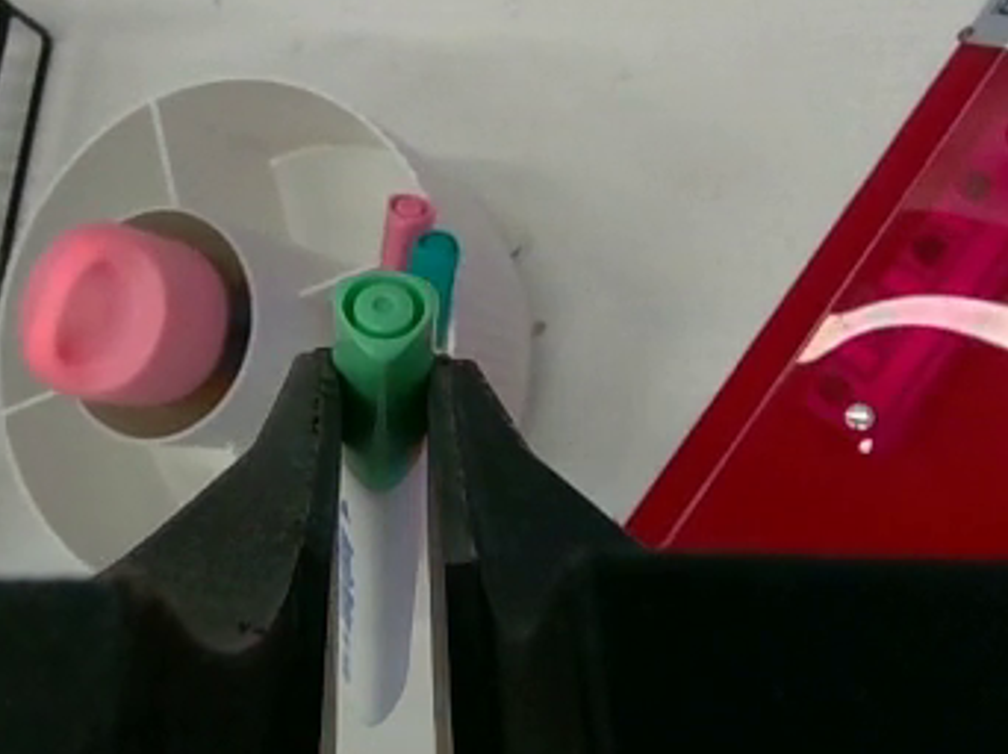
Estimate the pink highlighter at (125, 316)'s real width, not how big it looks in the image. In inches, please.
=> 1.9 inches
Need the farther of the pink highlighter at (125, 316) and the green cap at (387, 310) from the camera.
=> The pink highlighter
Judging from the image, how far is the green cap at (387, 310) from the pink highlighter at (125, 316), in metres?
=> 0.143 metres
